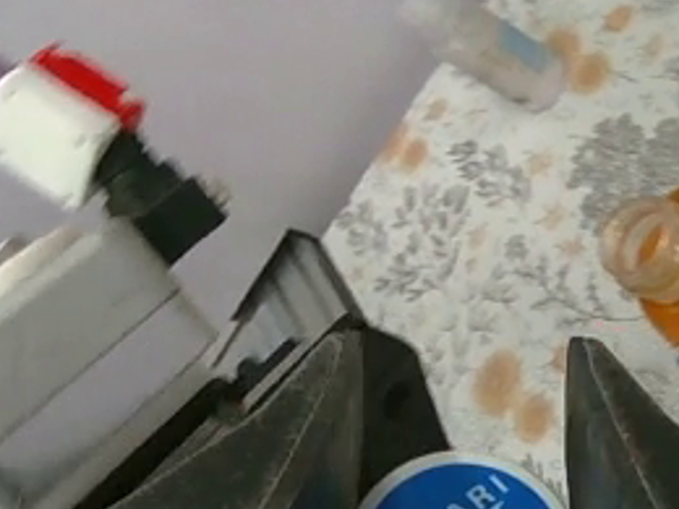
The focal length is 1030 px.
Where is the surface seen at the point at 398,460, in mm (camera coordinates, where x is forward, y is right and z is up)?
(202, 12, -40)

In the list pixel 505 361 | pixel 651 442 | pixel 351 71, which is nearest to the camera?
pixel 651 442

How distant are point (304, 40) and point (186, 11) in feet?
0.293

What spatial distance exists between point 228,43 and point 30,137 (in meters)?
0.612

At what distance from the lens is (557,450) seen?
54.9 cm

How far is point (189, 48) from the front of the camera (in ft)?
2.467

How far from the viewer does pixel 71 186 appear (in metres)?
0.162

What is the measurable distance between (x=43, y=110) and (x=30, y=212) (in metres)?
0.644

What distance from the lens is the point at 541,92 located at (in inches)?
25.50

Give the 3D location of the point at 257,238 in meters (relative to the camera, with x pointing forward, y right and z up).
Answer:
(0.851, -0.065, 0.013)

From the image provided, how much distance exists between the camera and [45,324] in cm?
14.0

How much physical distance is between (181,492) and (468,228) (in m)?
0.598

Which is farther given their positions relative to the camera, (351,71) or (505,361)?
(351,71)

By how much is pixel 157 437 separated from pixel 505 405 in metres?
0.432

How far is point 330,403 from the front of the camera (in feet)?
0.385

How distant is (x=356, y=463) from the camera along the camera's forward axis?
13.9 centimetres

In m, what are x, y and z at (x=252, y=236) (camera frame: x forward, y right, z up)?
(0.849, -0.069, 0.015)

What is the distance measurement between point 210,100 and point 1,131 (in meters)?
0.622

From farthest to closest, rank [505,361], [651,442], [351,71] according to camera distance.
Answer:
[351,71]
[505,361]
[651,442]

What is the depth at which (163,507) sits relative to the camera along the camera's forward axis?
0.291ft

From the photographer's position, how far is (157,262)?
0.487 feet

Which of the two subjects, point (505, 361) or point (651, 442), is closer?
point (651, 442)
